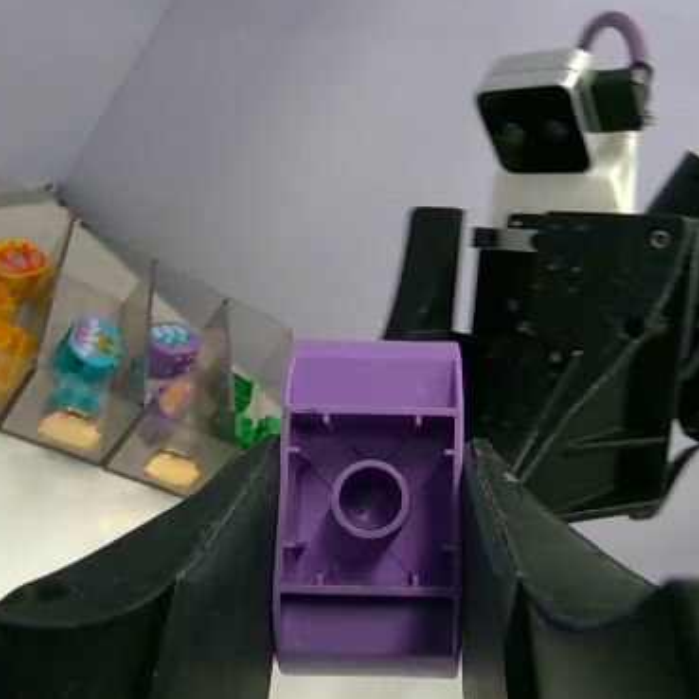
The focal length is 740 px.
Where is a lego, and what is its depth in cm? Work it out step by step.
Pixel: (374, 413)
Endpoints: (364, 671), (373, 344)
Size in the image = √((373 - 364)² + (671 - 344)²) = 327 px
True size ≈ 5.5 cm
Depth = focal length × true size / size in the image = 740 × 5.5 / 327 = 12.4 cm
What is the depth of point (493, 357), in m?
0.293
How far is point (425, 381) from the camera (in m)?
0.131
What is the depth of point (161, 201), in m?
0.796
